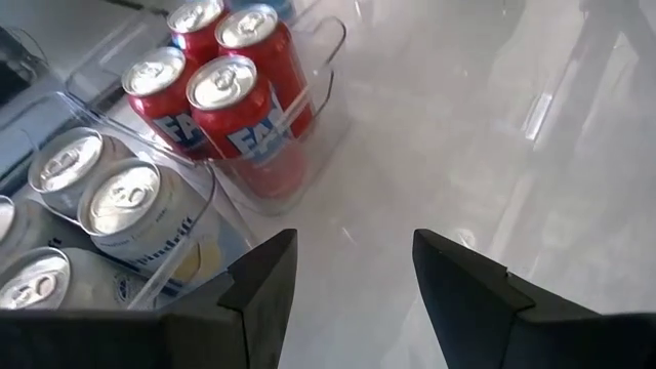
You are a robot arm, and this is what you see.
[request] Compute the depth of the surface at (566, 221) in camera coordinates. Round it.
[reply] 0.27 meters
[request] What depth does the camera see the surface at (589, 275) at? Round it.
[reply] 0.25 meters
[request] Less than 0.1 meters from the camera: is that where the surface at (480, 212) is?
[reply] no
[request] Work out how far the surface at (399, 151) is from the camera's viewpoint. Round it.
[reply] 0.34 meters
